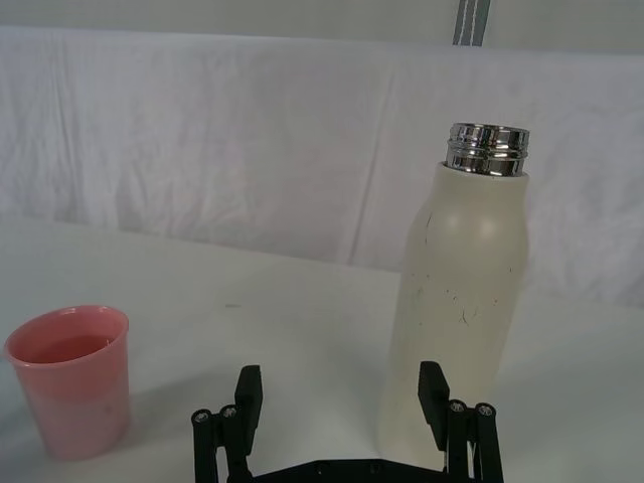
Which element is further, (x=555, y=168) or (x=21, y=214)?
(x=21, y=214)

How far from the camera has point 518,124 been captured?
0.531 meters

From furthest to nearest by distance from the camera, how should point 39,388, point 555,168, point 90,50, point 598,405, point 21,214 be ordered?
point 21,214 > point 90,50 > point 555,168 > point 598,405 > point 39,388

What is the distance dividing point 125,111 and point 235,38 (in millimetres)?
223

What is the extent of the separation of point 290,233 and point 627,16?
668mm

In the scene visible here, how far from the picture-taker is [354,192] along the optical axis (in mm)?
606

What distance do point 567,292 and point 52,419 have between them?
0.634 meters

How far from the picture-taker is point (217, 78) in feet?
1.949

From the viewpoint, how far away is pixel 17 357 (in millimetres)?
233

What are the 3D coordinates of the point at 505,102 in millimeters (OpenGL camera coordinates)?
(240, 195, -525)

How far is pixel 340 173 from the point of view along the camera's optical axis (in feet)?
1.969

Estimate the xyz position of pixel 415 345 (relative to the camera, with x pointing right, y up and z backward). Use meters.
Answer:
(0.051, -0.056, -0.226)

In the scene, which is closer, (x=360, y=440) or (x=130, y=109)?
(x=360, y=440)

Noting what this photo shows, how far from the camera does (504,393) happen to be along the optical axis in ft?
1.134

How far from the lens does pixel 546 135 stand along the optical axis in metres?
0.529

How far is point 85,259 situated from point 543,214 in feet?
2.128

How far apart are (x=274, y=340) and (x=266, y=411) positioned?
3.69 inches

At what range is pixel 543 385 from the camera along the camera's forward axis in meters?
0.359

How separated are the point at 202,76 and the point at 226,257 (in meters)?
0.277

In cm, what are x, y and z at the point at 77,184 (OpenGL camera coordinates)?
(-44.5, 11.4, -70.6)

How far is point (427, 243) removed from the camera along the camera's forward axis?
205 mm

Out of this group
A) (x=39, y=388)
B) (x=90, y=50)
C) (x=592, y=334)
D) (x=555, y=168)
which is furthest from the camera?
(x=90, y=50)
